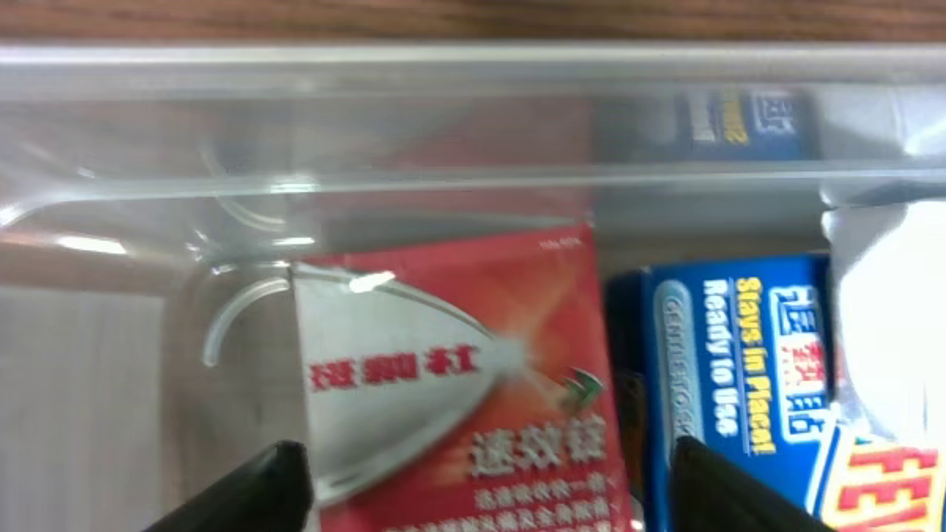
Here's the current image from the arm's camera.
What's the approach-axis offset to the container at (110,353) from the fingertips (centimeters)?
about 4.4 centimeters
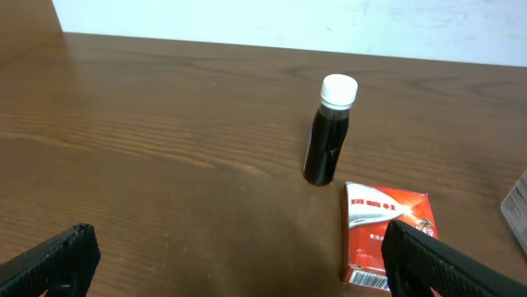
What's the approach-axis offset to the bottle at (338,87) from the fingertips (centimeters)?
about 17.1 centimeters
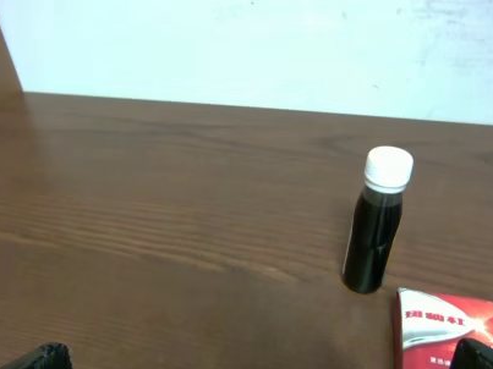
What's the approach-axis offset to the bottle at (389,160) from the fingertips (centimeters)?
about 17.3 centimeters
